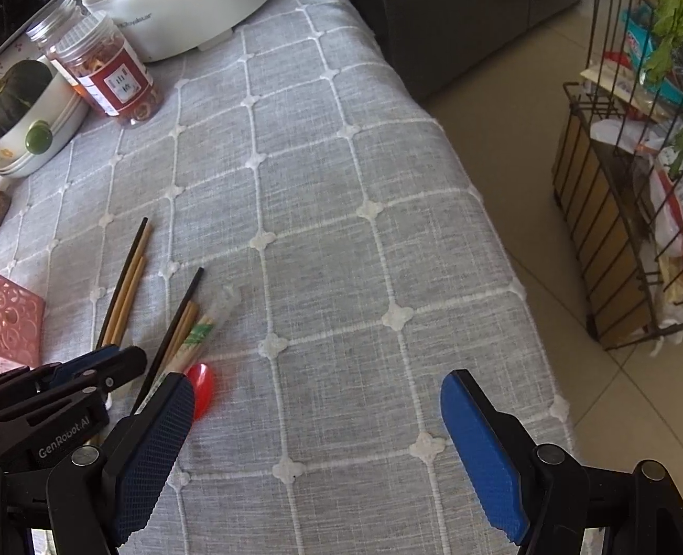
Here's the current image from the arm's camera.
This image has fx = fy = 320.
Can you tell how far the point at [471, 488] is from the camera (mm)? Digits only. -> 160
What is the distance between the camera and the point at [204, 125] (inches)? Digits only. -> 12.0
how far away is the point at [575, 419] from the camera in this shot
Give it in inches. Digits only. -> 17.1
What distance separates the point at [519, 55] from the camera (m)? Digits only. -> 0.680
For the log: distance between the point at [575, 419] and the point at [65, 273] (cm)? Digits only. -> 62.2
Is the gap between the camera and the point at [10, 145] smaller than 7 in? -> no
